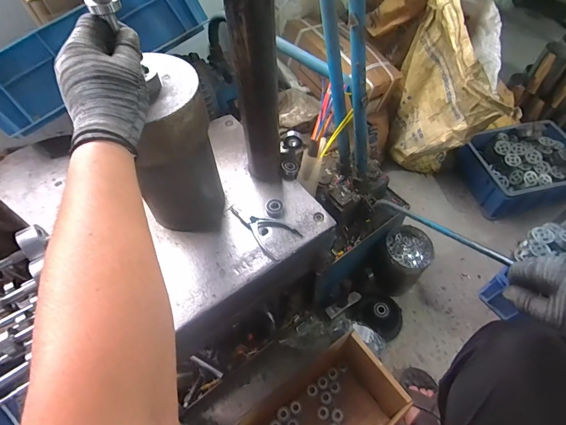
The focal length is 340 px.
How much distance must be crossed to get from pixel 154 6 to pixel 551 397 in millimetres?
928

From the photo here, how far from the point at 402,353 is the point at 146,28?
0.987 meters

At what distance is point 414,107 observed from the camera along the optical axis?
1110mm

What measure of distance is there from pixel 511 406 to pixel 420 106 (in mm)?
898

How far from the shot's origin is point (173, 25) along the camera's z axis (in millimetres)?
697

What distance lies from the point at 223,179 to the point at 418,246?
54.6 cm

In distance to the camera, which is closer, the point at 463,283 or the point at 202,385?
the point at 202,385

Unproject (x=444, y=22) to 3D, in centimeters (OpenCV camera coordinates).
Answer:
(43.7, -51.2, 87.6)

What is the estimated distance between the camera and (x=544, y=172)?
1.137 m

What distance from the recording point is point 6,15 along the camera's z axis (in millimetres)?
796

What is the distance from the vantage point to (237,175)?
696 mm

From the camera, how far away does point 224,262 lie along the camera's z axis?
1.923ft

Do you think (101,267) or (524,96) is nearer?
(101,267)

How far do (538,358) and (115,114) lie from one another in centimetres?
60.3

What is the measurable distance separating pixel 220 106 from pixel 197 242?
18.56 inches

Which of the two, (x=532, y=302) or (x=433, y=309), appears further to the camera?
(x=433, y=309)

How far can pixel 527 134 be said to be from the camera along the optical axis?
122.3cm

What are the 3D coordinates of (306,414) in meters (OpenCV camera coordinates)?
(0.060, 0.487, 0.816)

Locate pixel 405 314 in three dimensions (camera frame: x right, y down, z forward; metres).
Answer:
(0.364, 0.302, 0.972)

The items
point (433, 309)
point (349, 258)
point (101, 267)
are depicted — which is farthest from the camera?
point (433, 309)

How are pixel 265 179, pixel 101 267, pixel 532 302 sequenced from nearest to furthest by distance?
pixel 101 267 < pixel 532 302 < pixel 265 179

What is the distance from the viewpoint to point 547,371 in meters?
0.432

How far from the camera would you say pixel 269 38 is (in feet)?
1.538
